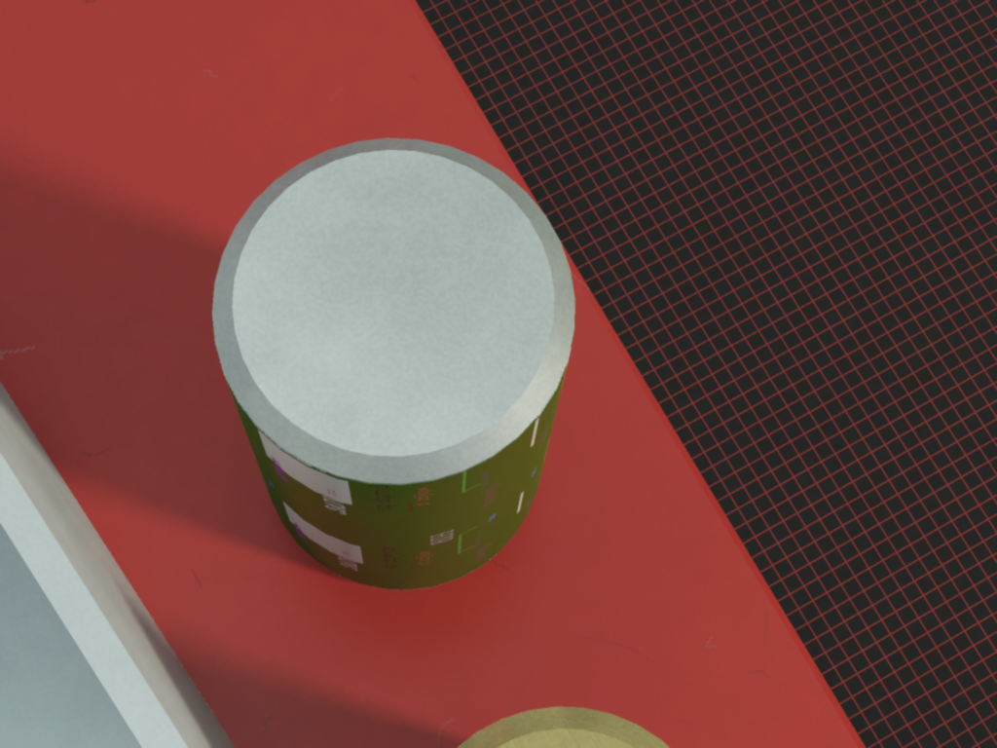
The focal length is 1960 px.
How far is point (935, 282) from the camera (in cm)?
143.8
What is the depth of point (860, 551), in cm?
138.2
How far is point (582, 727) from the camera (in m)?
0.322
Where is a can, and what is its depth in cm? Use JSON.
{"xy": [396, 355], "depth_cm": 35.0}
